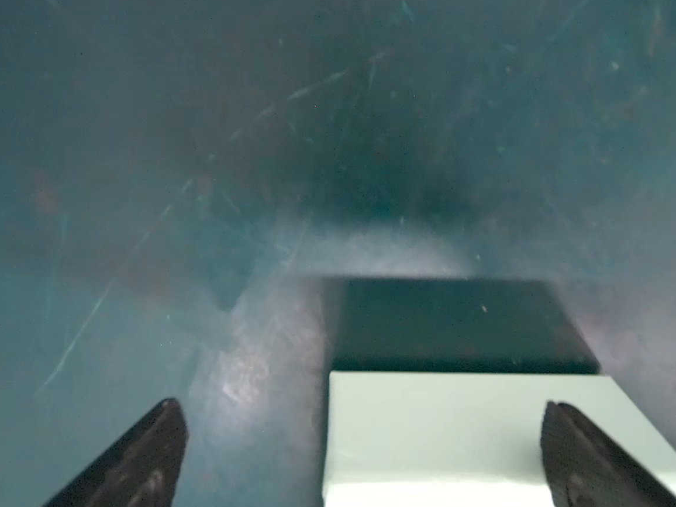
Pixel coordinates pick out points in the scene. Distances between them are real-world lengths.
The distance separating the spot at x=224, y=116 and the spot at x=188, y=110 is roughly 0.9 cm.
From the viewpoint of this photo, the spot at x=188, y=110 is 10.1 cm away.
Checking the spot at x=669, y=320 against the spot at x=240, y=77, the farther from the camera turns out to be the spot at x=669, y=320.
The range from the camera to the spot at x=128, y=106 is 10.1 cm.
